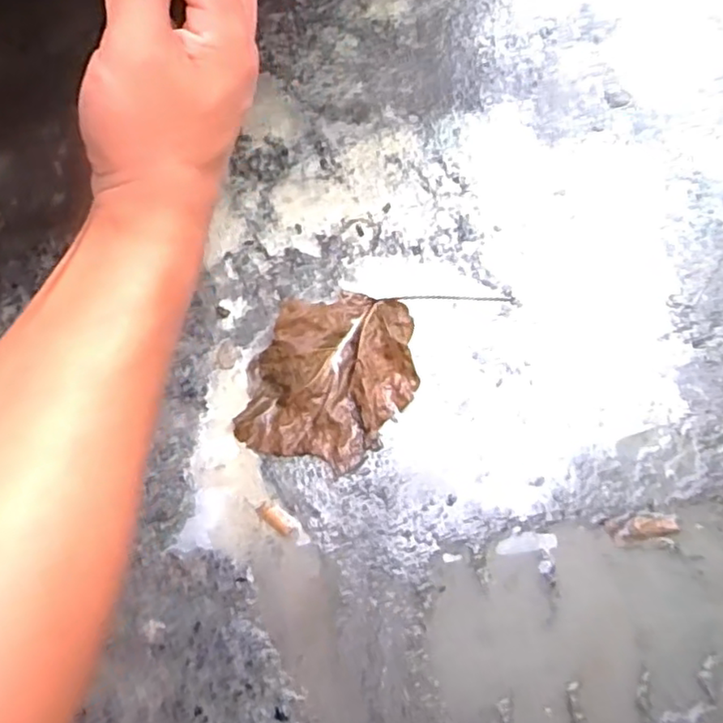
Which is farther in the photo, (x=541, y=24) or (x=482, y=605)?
(x=541, y=24)

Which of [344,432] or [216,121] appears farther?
[344,432]

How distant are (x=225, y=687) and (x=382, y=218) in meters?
0.410

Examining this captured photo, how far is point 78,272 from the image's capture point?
251 mm

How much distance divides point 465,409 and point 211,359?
0.222 m

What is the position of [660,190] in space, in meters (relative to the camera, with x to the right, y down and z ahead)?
(0.278, -0.159, 0.602)

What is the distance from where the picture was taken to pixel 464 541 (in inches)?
20.41

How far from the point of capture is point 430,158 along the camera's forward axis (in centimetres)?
60.7

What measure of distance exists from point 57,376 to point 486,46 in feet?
1.843

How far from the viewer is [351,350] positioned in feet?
1.839

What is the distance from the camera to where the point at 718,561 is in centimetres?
51.8

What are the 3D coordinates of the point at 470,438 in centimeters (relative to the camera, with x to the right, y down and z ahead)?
(9.1, 6.4, 53.7)

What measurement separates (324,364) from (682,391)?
0.997 ft

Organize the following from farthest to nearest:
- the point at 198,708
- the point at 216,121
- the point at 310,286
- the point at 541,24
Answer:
1. the point at 541,24
2. the point at 310,286
3. the point at 198,708
4. the point at 216,121

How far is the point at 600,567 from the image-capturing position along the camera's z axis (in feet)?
1.684

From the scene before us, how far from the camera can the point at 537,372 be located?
556 mm

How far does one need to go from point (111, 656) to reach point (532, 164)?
55.3cm

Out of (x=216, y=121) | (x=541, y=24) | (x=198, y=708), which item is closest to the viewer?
(x=216, y=121)

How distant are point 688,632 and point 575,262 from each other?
315mm

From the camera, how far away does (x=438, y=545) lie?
515 millimetres

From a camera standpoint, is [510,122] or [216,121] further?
[510,122]

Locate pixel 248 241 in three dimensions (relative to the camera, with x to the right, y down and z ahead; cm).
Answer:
(-10.3, -10.9, 59.0)

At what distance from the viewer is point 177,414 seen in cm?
54.7
